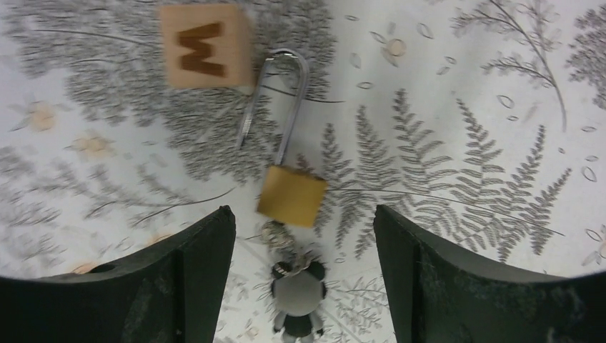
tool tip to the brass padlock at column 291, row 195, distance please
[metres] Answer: 0.010 metres
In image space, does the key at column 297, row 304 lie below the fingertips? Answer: yep
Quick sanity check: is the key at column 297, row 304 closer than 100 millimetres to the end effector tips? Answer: yep
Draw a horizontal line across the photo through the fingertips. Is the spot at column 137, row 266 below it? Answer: yep
